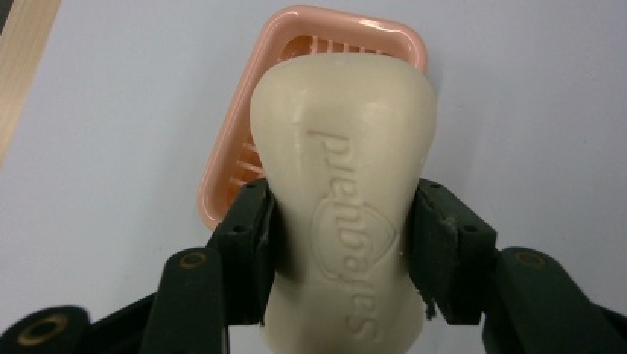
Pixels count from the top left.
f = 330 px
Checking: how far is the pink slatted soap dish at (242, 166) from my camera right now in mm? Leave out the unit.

177

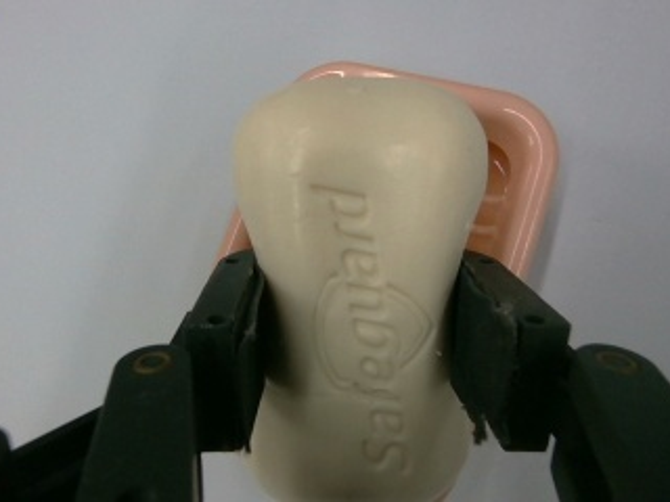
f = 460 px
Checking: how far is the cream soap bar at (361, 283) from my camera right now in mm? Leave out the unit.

82

